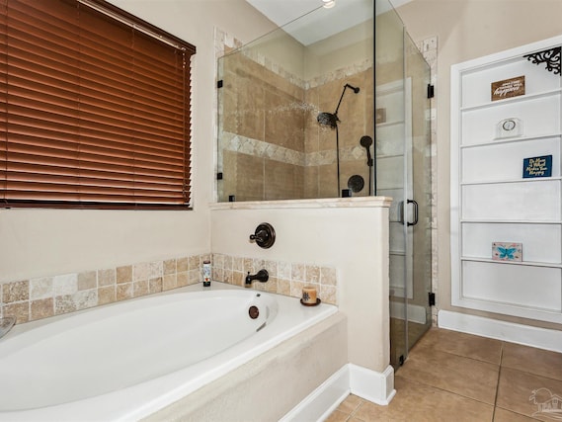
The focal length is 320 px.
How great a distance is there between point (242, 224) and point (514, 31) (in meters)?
2.37

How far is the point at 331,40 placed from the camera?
218cm

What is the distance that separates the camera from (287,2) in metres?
2.63

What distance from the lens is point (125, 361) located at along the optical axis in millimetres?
1483

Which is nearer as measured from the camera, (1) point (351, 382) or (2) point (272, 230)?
(1) point (351, 382)

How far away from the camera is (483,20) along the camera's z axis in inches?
96.8

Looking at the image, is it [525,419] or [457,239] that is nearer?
[525,419]

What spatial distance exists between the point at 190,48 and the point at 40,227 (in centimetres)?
146

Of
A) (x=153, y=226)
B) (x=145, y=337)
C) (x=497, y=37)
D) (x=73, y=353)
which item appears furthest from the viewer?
(x=497, y=37)

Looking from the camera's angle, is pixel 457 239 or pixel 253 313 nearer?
pixel 253 313

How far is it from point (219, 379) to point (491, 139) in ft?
8.27

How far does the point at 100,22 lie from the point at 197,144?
86cm

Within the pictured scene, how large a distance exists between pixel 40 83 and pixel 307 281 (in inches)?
65.5

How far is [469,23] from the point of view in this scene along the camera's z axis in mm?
2513

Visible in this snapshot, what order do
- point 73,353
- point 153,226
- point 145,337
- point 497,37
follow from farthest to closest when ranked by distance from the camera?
point 497,37, point 153,226, point 145,337, point 73,353

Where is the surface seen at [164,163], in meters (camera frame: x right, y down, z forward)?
(-0.75, -0.30, 2.02)

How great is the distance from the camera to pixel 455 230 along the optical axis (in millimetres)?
2546

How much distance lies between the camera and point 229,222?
2229mm

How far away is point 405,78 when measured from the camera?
2126 millimetres

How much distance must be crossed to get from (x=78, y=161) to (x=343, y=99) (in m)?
1.59

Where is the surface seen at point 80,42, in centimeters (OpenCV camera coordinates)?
(-104, -87, 161)

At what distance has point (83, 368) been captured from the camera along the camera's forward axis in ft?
4.38

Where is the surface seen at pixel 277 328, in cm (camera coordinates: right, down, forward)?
(-2, 50, 136)
